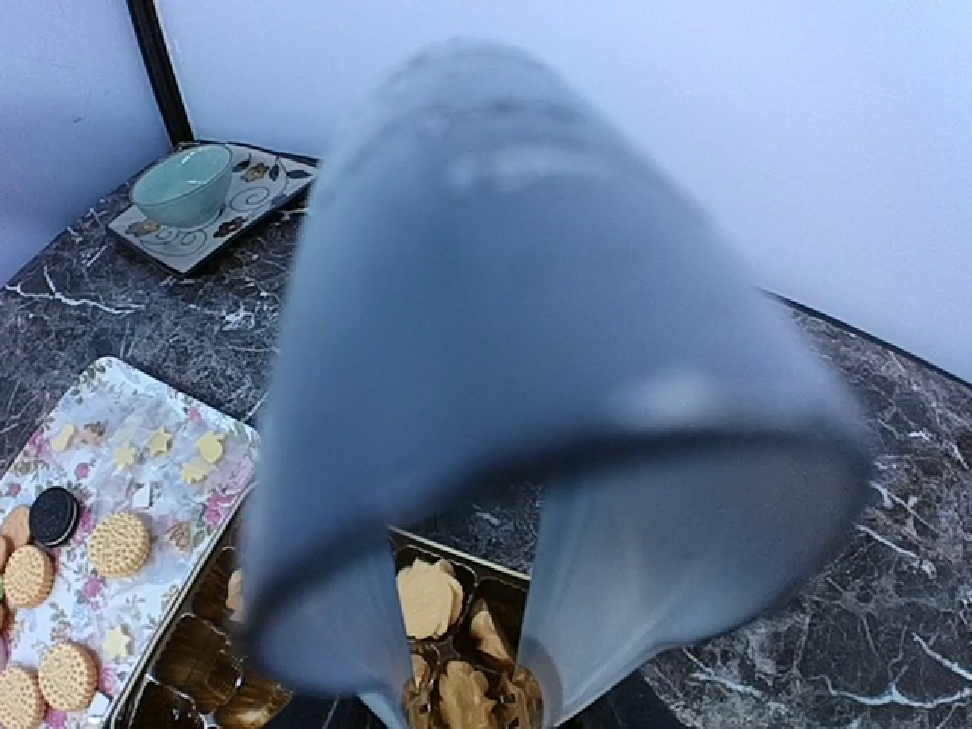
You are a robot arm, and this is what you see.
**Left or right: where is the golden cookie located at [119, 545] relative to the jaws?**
Left, as far as I can tell.

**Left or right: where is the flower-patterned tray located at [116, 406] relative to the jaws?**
Left, as far as I can tell.

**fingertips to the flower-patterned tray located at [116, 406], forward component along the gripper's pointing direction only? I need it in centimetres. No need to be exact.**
24 centimetres.

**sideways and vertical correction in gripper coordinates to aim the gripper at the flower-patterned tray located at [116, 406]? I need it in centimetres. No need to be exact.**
It's 29 centimetres to the left and 10 centimetres down in the gripper's frame.

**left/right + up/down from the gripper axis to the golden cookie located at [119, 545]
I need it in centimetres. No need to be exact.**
The sideways and vertical offset from the gripper's axis to the golden cookie located at [119, 545] is 23 centimetres to the left and 14 centimetres down.

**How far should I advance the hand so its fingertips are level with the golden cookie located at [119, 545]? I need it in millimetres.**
I'd say 132 millimetres.

